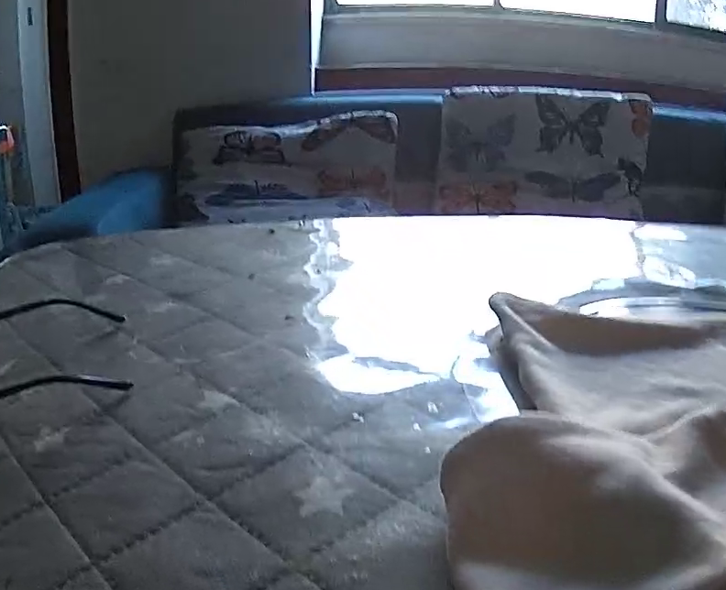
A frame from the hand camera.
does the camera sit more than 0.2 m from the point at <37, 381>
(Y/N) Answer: Y
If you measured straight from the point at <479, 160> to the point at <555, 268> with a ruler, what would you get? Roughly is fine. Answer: 1.4 m
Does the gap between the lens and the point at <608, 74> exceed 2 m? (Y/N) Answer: Y
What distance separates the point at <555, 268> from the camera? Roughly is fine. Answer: 0.5 m
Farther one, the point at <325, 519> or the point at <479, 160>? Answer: the point at <479, 160>
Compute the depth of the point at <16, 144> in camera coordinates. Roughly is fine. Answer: 3.6 m
